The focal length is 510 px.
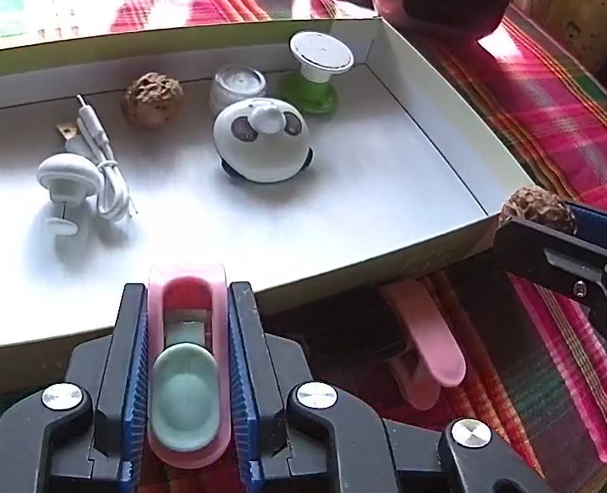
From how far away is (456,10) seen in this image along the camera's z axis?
13.14 inches

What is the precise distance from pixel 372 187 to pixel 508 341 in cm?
9.8

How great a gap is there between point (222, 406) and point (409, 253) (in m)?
0.103

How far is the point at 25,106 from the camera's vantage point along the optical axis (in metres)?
0.209

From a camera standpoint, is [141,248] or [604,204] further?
[604,204]

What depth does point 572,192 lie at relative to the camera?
0.296 meters

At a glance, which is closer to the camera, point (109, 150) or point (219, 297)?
point (219, 297)

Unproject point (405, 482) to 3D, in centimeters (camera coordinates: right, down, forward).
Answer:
(1.8, 3.8, 7.5)

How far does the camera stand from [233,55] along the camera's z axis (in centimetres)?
25.0

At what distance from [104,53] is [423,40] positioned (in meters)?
0.242

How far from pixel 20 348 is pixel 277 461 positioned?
0.085 m

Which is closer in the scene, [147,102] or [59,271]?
[59,271]

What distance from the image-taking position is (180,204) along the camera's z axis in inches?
8.05

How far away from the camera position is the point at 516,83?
360mm

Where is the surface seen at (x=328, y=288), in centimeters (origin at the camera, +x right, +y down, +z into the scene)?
(0.9, 1.4, 17.0)

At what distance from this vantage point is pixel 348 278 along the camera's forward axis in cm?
17.2

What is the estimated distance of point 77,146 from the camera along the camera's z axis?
197mm

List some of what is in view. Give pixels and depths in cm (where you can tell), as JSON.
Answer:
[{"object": "mint-green inlay", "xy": [186, 384], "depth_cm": 10.0}, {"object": "green-and-white spool", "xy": [318, 71], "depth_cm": 24.6}, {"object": "small white jar", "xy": [239, 88], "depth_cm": 23.0}, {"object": "round panda-faced gadget", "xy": [263, 140], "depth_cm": 21.6}, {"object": "coiled cable", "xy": [112, 189]}]
